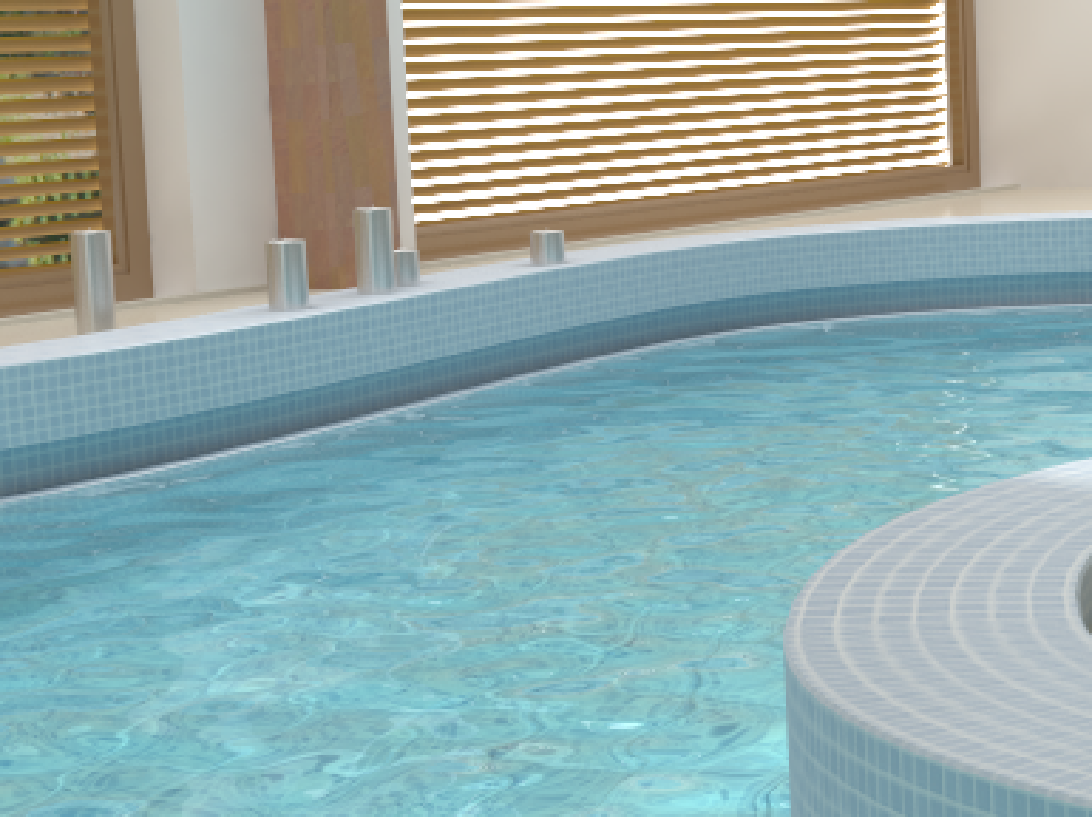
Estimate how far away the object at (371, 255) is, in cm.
756.2
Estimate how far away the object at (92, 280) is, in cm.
726.7
